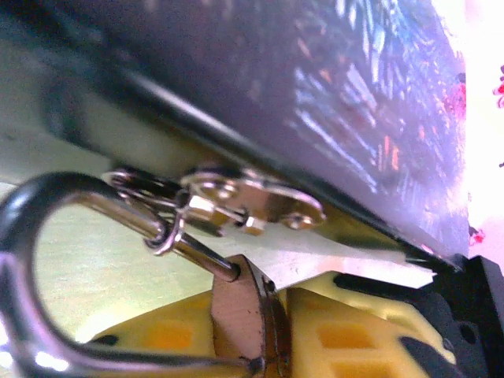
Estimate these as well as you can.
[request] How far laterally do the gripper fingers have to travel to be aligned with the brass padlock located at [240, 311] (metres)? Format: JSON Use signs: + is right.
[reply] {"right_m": -0.003}
